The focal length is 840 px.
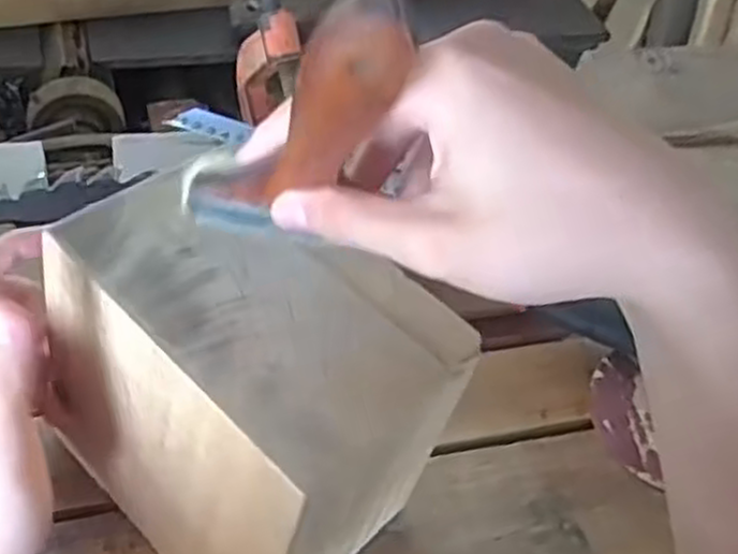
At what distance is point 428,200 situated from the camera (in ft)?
0.868

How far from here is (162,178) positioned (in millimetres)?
348

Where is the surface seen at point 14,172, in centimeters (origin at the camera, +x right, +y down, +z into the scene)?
(-23.7, -7.0, 53.7)

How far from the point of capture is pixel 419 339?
324 mm

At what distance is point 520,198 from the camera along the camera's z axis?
251 mm

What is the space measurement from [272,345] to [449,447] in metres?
0.182

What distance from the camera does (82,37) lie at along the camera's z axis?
78.3cm

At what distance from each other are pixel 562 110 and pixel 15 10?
0.683 meters

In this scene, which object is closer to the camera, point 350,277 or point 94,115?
point 350,277

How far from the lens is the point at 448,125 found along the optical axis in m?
0.255

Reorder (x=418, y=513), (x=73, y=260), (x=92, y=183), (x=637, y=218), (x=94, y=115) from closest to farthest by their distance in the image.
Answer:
(x=637, y=218) < (x=73, y=260) < (x=418, y=513) < (x=92, y=183) < (x=94, y=115)

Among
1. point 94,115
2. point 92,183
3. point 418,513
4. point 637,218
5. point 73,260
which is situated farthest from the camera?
point 94,115

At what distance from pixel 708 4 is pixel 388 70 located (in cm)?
245.2

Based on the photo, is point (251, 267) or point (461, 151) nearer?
point (461, 151)

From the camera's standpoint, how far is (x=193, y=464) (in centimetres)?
31.3

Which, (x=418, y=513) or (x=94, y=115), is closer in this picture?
(x=418, y=513)

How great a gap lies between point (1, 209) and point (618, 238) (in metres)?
0.392

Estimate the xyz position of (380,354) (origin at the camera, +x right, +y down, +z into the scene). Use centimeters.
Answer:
(0.4, 2.9, 32.1)

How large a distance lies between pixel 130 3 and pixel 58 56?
0.101 metres

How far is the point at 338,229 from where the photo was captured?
0.925 feet

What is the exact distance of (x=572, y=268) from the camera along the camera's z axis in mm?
257

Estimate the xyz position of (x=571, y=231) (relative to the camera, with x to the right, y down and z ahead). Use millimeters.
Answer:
(58, -13, 253)

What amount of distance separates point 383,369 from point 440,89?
0.374 feet
